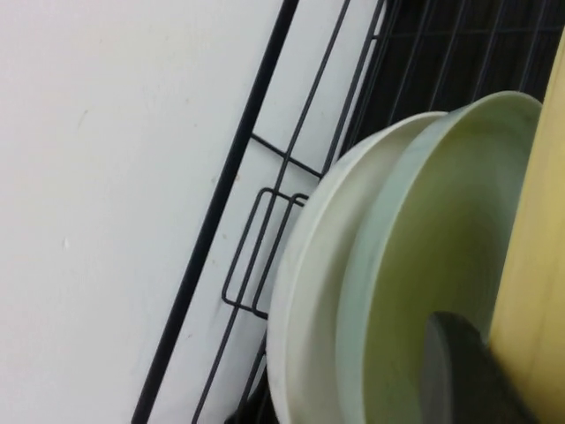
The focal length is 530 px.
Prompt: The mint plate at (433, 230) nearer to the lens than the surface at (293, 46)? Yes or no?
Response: Yes

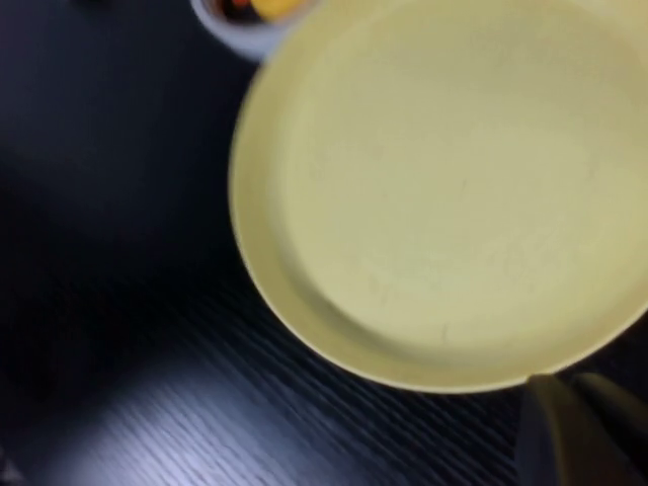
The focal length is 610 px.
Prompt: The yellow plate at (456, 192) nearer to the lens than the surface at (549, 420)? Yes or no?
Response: No

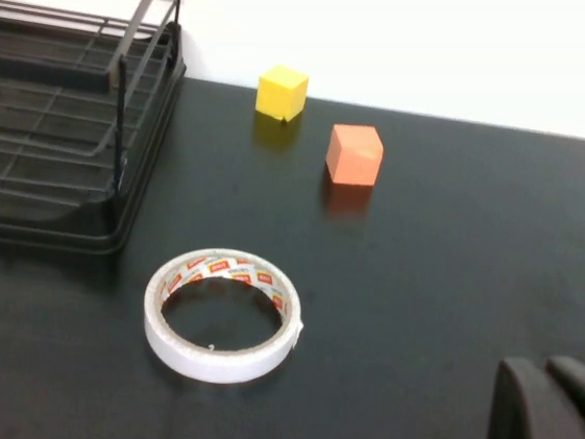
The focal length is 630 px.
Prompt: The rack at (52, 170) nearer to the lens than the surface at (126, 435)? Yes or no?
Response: No

